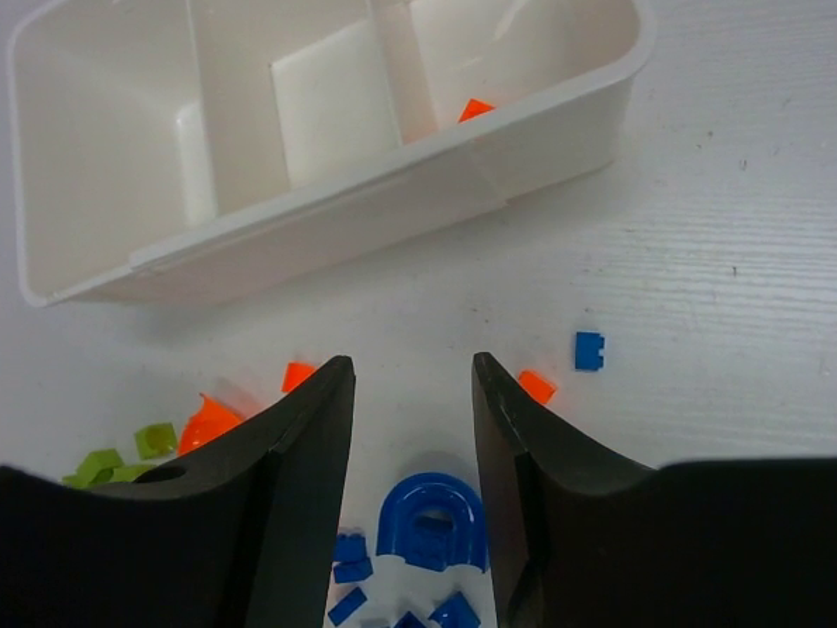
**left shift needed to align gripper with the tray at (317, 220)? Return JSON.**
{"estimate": true}

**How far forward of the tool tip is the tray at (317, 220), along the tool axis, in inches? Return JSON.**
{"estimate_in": 3.0}

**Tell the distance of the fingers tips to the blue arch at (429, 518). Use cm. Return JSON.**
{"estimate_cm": 12.4}

